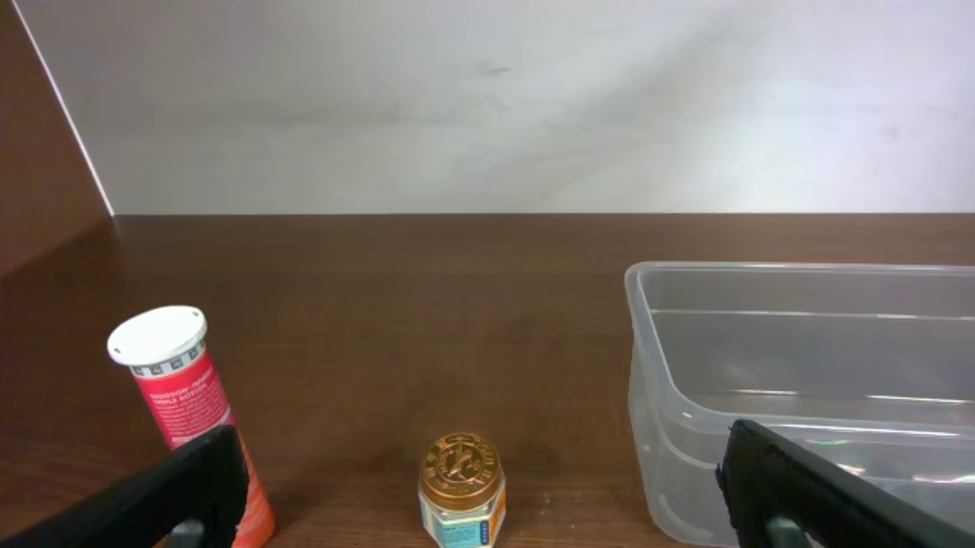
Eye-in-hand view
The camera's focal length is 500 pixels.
Q: If only the left half of the picture were kept, would the part of the container at pixel (814, 349) be cropped out?
(A) yes
(B) no
A: (A)
Q: Nudging the container at pixel (814, 349) so it sits nearer the image's vertical centre line means moving it which way, right or left?
(A) right
(B) left
A: (B)
